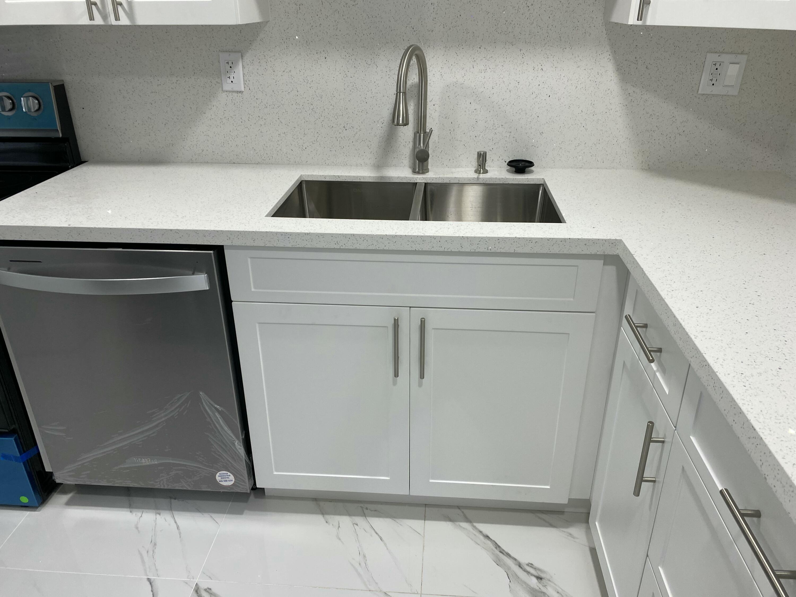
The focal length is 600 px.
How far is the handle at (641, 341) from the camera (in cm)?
118.1
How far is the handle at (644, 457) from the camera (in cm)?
112.9
